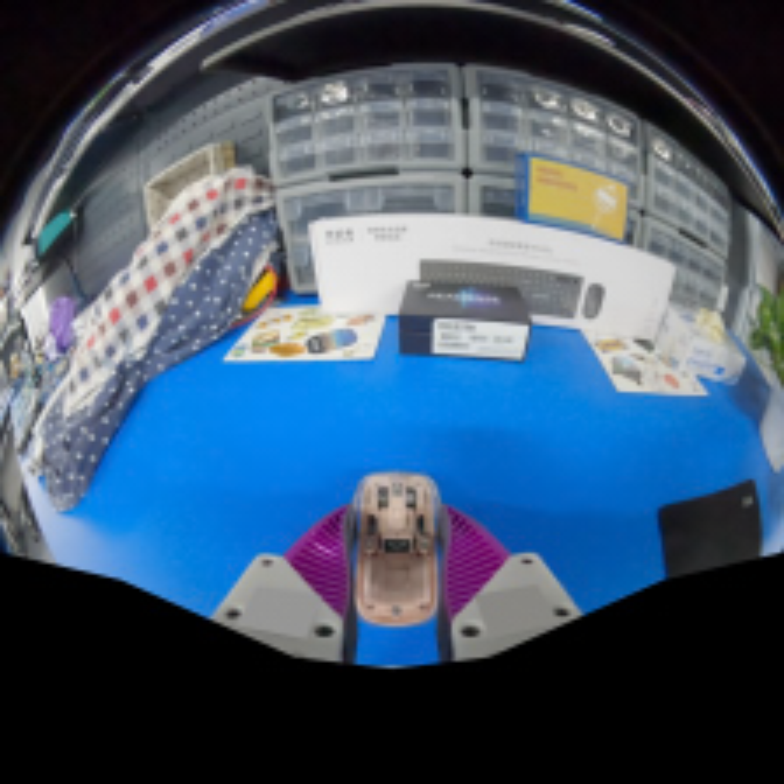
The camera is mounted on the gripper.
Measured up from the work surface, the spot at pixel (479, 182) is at 191 millimetres.
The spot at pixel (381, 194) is 171 millimetres above the work surface.
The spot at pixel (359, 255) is 94 millimetres above the work surface.
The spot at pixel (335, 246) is 109 millimetres above the work surface.
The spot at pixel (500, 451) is 0 millimetres above the work surface.
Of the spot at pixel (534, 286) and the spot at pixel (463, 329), the spot at pixel (534, 286) is higher.
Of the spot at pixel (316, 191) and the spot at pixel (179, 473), the spot at pixel (316, 191) is higher.
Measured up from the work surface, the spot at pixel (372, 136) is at 266 millimetres.
